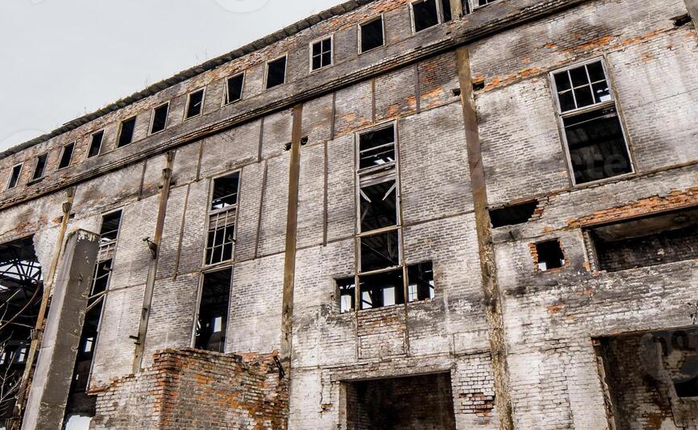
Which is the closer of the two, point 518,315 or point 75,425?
point 518,315

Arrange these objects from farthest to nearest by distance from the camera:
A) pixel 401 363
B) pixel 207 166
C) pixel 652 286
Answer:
pixel 207 166, pixel 401 363, pixel 652 286

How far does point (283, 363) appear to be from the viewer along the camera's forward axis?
11.3m

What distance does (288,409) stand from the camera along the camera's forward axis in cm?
1089

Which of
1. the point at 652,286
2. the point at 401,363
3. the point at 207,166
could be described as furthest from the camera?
the point at 207,166

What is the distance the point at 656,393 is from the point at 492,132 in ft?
17.8

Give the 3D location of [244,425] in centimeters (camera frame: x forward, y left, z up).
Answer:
(1017, 191, -380)

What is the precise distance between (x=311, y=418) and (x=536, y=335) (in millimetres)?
4449

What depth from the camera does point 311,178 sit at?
1285 centimetres

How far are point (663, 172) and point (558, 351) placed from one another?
3448mm

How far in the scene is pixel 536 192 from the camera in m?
10.1

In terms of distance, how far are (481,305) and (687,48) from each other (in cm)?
589

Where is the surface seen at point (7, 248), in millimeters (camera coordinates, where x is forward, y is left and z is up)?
(18252, 11327, -1087)

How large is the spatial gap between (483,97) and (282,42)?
6.65 metres

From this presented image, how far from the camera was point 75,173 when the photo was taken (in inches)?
694

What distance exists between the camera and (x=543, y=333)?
916 centimetres

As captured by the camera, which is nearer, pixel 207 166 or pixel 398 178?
pixel 398 178

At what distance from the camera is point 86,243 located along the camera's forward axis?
9814 millimetres

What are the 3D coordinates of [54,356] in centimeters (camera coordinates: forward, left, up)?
(877, 465, -222)

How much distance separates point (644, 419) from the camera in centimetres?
951

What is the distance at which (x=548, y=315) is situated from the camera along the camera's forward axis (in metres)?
9.21

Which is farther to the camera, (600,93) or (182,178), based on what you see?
(182,178)

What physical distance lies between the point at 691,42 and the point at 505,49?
3418 mm
